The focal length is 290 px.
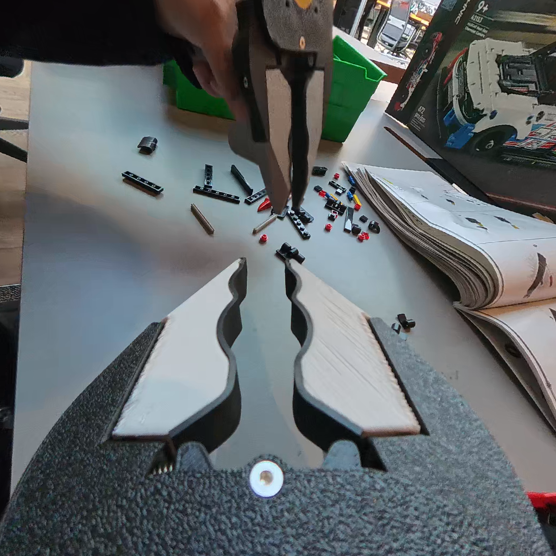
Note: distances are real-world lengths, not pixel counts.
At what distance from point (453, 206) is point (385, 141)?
228 mm

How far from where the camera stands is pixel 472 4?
0.528 m

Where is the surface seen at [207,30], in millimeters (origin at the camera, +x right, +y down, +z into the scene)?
(-46, -162, 199)

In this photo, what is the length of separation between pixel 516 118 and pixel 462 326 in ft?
1.354

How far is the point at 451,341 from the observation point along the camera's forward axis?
25.9cm

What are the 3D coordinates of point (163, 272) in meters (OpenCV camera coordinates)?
(-0.087, -0.004, 0.220)

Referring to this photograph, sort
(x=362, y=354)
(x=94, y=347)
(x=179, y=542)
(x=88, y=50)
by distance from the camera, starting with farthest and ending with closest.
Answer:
1. (x=88, y=50)
2. (x=94, y=347)
3. (x=362, y=354)
4. (x=179, y=542)

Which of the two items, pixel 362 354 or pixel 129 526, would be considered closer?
pixel 129 526

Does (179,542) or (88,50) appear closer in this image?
(179,542)

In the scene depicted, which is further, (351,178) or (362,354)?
(351,178)

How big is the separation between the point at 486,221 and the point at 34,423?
432 millimetres

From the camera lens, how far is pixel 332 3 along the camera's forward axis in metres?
0.212

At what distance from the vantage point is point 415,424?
64mm

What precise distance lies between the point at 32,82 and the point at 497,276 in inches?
21.21

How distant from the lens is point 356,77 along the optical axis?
0.415 meters

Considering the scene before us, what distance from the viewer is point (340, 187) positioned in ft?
1.261

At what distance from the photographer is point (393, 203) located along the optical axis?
0.362 meters

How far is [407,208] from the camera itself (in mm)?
339

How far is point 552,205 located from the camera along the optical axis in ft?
1.462

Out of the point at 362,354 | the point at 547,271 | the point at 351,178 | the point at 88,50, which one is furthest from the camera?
the point at 351,178

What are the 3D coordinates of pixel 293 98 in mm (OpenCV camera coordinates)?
(11, -136, 229)

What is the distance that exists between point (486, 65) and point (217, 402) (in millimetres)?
691
